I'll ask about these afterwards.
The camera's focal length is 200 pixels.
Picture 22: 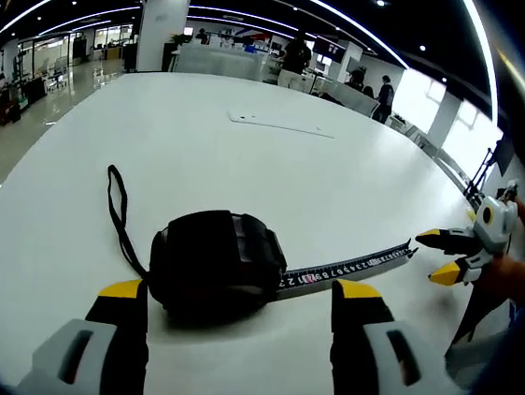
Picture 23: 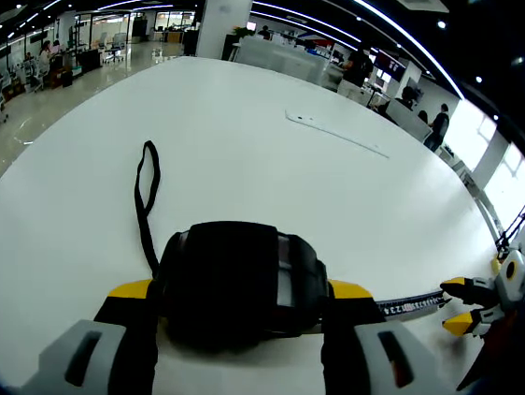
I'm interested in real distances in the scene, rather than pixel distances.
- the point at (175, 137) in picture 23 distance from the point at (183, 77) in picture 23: 13 inches.
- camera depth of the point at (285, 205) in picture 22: 10 inches.
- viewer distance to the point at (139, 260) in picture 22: 6 inches.
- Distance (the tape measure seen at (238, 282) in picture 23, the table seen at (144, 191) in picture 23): 6 inches.
